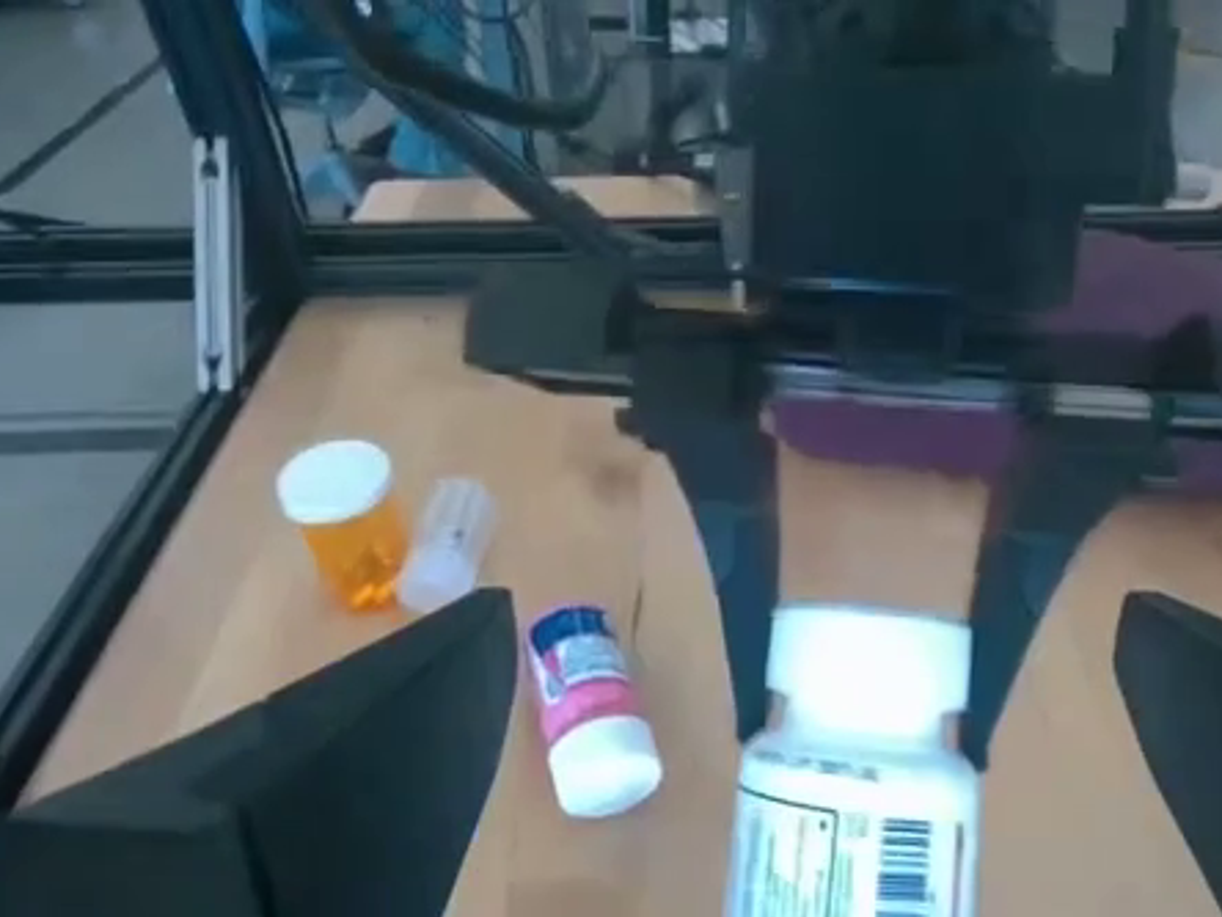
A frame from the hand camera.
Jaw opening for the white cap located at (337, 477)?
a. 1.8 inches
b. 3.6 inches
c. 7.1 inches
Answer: a
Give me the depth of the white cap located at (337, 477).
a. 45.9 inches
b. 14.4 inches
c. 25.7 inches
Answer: b
